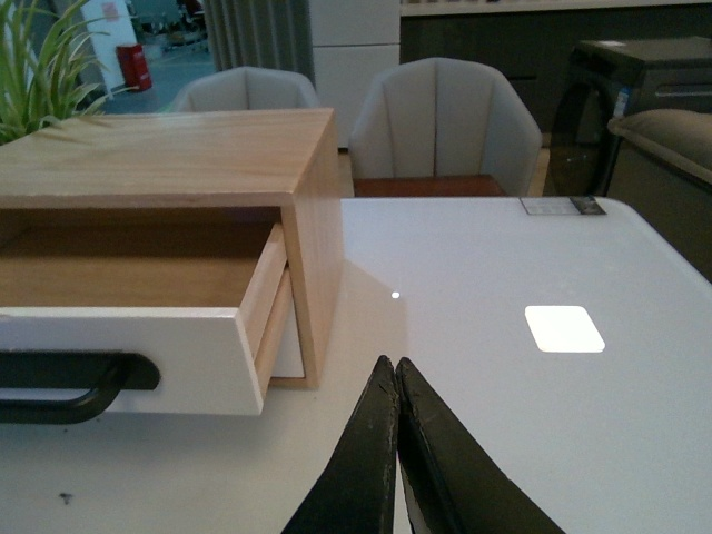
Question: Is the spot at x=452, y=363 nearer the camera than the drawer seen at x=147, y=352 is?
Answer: Nope

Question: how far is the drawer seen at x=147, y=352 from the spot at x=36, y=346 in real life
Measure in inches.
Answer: Approximately 2.6 inches

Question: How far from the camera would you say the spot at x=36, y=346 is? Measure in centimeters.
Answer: Approximately 24.9 centimeters

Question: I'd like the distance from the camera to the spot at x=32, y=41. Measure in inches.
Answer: Approximately 24.1 inches

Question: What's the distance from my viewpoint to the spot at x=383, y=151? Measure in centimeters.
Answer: Approximately 114.5 centimeters

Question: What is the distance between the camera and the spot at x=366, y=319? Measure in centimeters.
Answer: Approximately 55.6 centimeters

